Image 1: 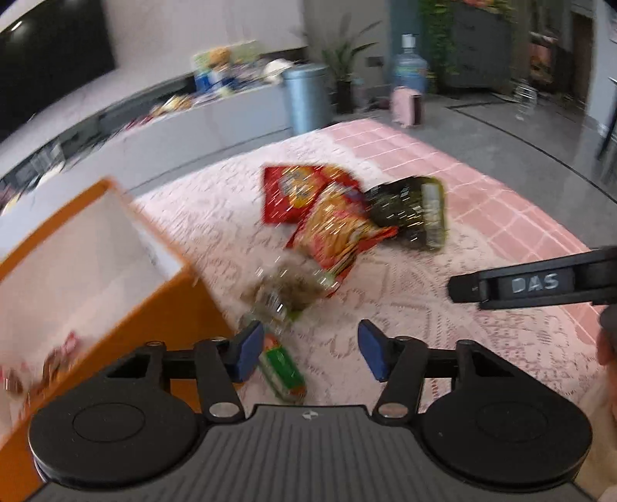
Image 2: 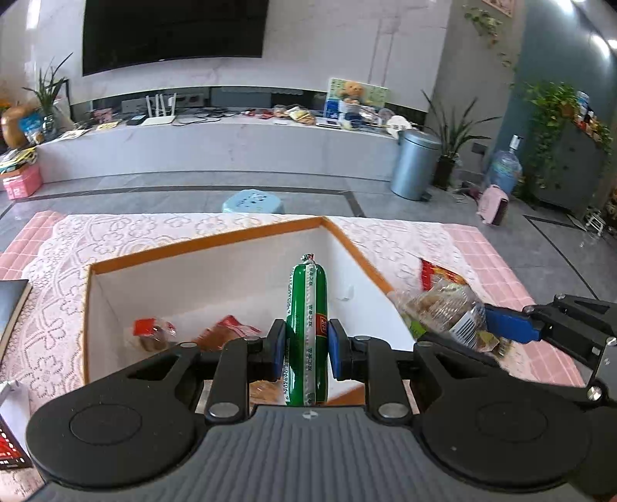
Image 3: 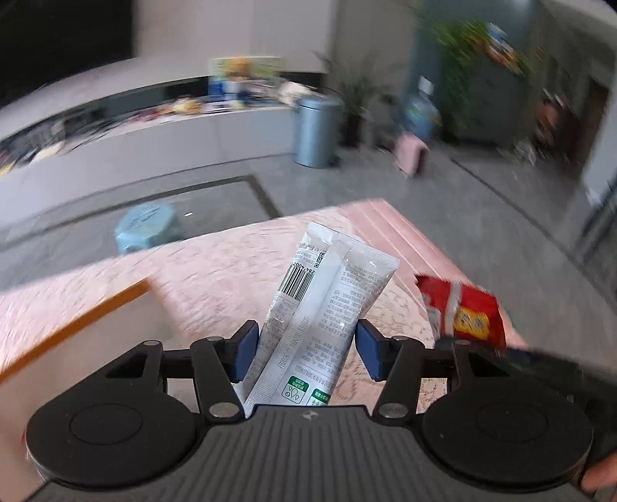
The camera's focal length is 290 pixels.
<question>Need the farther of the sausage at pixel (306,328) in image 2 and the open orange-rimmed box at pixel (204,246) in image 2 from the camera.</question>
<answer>Comparing the sausage at pixel (306,328) in image 2 with the open orange-rimmed box at pixel (204,246) in image 2, the object at greater depth is the open orange-rimmed box.</answer>
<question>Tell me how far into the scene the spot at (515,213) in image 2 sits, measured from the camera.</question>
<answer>The distance between the lens and the spot at (515,213) in image 2 is 185.1 cm.</answer>
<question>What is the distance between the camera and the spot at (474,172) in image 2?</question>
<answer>The spot at (474,172) in image 2 sits 210.7 cm from the camera.</answer>
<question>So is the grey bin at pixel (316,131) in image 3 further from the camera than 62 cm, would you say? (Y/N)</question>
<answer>Y</answer>
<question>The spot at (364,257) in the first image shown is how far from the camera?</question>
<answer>In camera coordinates, the spot at (364,257) in the first image shown has a depth of 26.9 cm.</answer>
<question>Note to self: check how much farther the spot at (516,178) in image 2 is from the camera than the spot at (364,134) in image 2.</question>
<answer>Relative to the camera, the spot at (516,178) in image 2 is deeper than the spot at (364,134) in image 2 by 29.1 cm.</answer>
